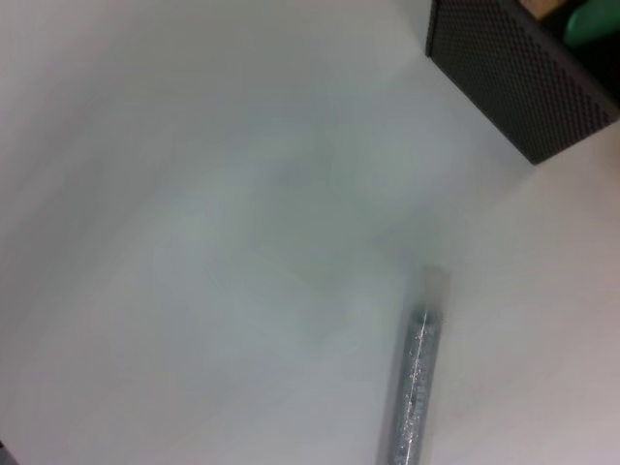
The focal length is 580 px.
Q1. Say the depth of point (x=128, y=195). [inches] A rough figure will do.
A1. 11

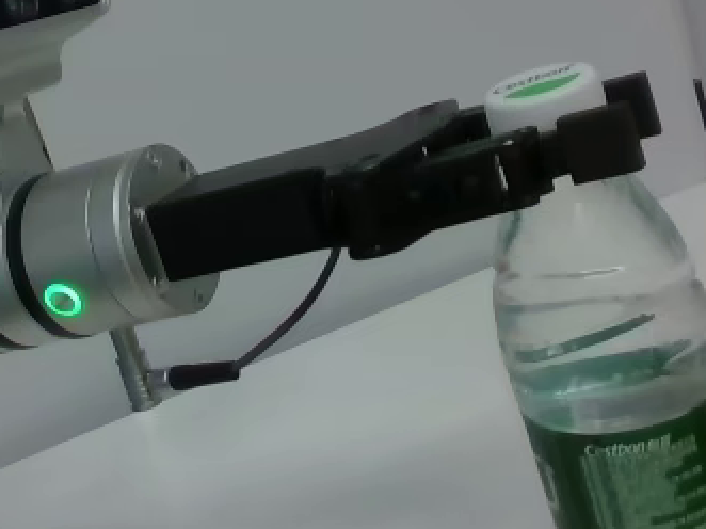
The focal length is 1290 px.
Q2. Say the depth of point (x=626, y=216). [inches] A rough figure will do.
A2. 15

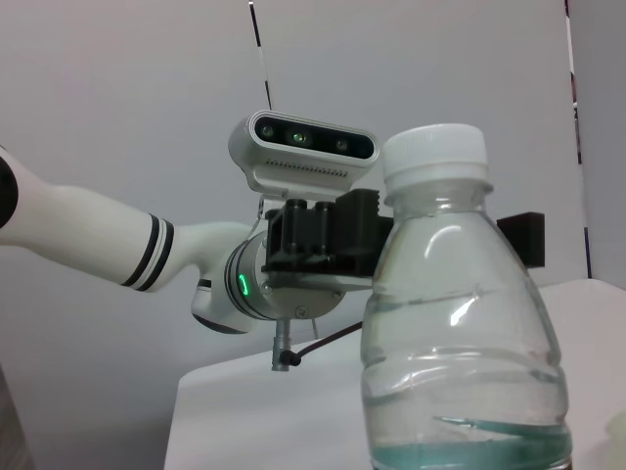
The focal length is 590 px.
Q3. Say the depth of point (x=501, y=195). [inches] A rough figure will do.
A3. 32

